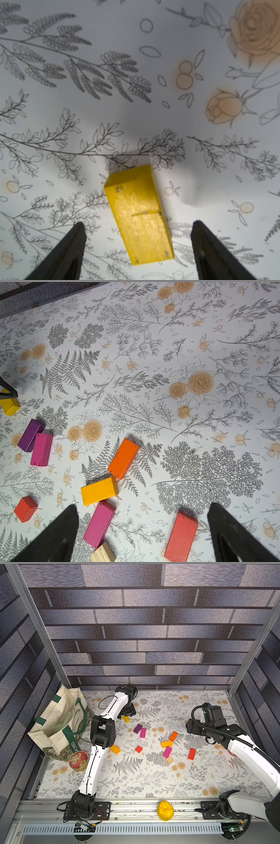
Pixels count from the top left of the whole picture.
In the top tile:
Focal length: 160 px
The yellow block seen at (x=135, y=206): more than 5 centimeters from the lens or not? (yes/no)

yes

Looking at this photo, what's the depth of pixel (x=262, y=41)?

7.9 centimeters

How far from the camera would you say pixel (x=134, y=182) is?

8.9 centimeters

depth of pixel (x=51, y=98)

9.0 centimeters

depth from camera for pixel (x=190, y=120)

9.1 centimeters

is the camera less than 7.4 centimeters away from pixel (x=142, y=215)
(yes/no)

no

